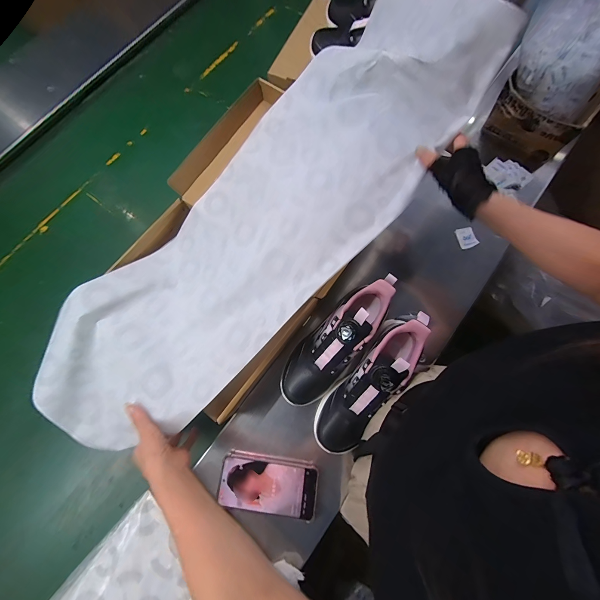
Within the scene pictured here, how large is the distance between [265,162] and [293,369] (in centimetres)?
35.6

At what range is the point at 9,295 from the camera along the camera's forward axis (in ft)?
1.973

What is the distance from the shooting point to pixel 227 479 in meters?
0.475

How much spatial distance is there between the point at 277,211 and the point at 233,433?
0.443 meters

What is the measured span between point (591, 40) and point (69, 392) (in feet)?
3.379

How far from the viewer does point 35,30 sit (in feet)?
5.388

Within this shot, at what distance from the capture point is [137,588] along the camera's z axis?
389 mm

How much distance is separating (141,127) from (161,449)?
73.9cm

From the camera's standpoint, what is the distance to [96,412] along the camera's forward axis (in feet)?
1.469

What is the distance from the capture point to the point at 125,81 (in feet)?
2.350

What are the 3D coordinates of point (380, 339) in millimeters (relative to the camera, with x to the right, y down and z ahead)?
(130, 64, 446)

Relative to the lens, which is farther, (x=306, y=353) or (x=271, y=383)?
(x=271, y=383)

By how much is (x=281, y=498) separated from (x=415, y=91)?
670mm

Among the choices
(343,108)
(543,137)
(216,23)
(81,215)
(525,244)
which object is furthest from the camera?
(216,23)

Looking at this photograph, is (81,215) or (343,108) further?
(81,215)

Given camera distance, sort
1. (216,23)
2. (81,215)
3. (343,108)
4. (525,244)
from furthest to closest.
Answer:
(216,23)
(81,215)
(343,108)
(525,244)

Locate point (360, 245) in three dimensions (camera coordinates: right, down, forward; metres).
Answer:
(0.092, -0.082, 0.413)

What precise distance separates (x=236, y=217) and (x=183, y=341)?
0.735 ft

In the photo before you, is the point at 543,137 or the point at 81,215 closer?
the point at 543,137

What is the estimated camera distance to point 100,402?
1.472 feet

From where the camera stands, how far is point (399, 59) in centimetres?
38.9

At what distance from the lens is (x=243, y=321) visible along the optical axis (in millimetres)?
432

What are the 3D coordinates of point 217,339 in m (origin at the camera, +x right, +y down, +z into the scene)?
(-0.128, 0.062, 0.438)
